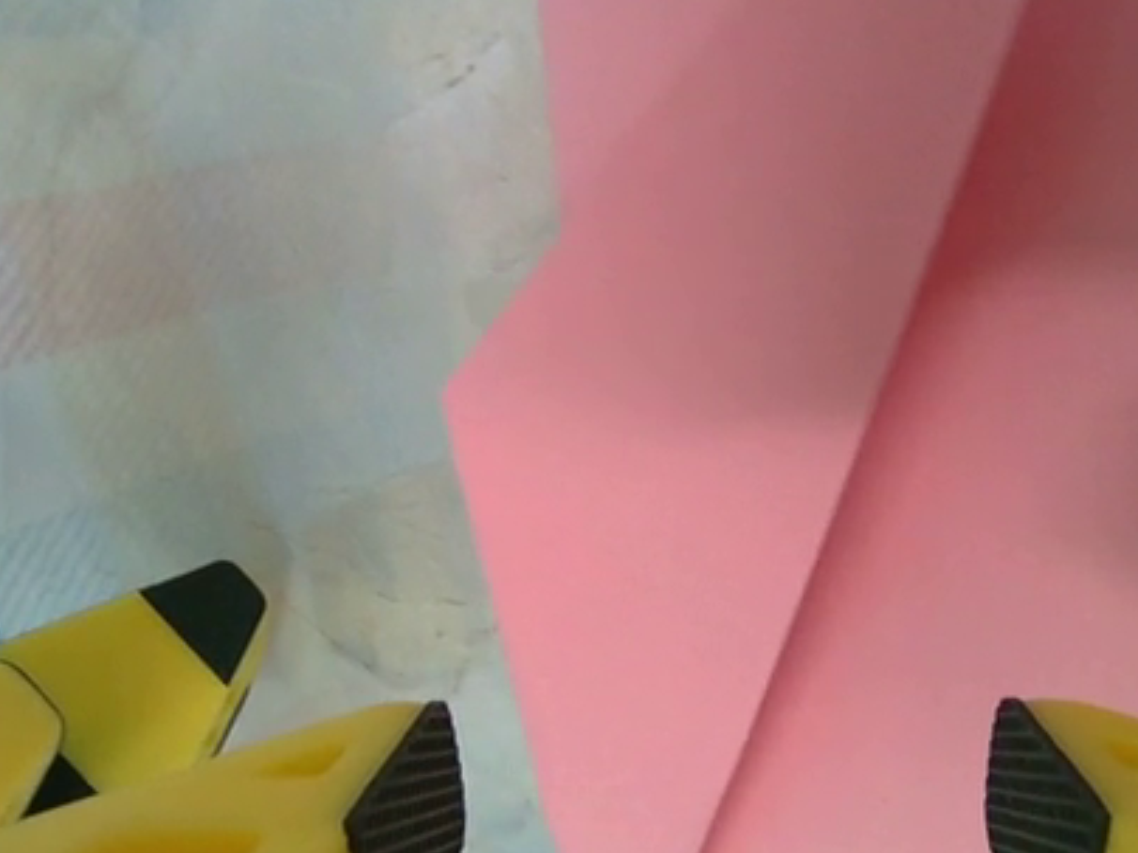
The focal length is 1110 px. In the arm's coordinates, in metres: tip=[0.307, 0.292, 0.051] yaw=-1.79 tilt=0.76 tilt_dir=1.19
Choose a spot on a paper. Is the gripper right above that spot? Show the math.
Paper: at (840, 468)
Spot straight below the gripper: (974, 566)
Gap right in the image: about -0.017 m
Gap up in the image: about 0.006 m
Image right, in the arm's axes = (cos(yaw), sin(yaw)) = (cos(-1.79), sin(-1.79)) = (-0.217, -0.976)
Image up, in the arm's axes = (-sin(yaw), cos(yaw)) = (0.976, -0.217)
Move = gap right * image right + gap up * image up = -0.017 * (-0.217, -0.976) + 0.006 * (0.976, -0.217) = (0.010, 0.015) m
New position = tip + move = (0.307, 0.292) + (0.010, 0.015) = (0.317, 0.307) m
Length of the move = sqrt(0.010^2 + 0.015^2) = 0.018 m
Lined up (within 0.02 m)? 0.018 < 0.02, so yes
